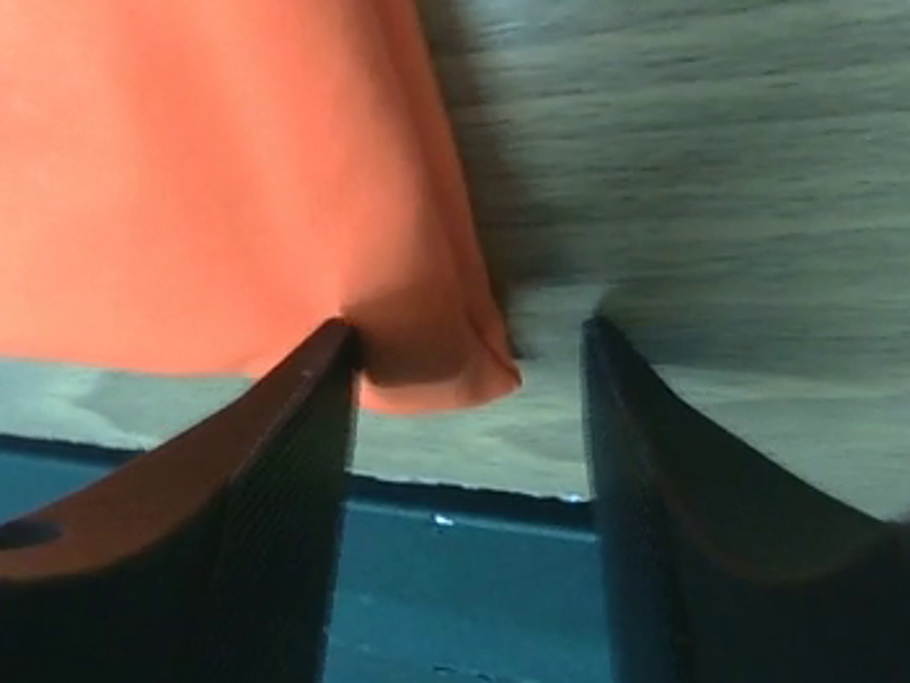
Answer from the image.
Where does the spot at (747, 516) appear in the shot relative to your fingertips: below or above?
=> below
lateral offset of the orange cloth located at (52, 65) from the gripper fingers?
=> left 5.9 cm
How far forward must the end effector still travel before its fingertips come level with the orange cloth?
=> around 2.9 cm
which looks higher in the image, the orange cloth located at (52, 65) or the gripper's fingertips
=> the orange cloth located at (52, 65)
